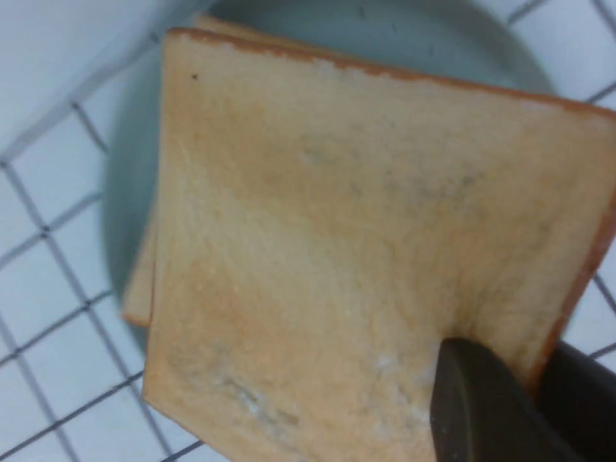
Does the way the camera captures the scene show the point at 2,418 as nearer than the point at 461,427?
No

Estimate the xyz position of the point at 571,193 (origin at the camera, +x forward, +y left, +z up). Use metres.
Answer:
(0.094, -0.041, 0.006)

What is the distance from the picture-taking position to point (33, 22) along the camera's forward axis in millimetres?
260

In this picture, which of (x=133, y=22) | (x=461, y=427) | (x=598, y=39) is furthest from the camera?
(x=133, y=22)

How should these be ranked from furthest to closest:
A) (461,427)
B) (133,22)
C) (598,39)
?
(133,22)
(598,39)
(461,427)

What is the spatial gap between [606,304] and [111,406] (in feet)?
0.69

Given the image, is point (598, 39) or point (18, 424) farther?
point (18, 424)

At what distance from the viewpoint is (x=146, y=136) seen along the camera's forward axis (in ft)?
0.77

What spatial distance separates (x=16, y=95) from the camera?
0.864ft

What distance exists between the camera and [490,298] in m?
0.10

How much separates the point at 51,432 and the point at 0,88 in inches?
6.45

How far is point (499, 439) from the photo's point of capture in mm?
86

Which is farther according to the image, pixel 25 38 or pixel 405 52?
pixel 25 38

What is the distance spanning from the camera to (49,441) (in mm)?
269

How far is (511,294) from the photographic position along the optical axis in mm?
101

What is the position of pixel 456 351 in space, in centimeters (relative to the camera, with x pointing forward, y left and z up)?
(10.9, -2.7, -2.2)

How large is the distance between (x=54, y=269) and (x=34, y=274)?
0.039 feet

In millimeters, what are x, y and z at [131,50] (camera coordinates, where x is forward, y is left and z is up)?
(249, 77, 79)

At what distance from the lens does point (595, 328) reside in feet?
0.72

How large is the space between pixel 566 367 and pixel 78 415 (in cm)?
23.1

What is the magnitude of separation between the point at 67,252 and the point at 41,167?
0.04 metres

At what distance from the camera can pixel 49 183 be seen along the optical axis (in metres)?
0.26

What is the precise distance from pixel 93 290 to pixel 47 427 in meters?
0.07
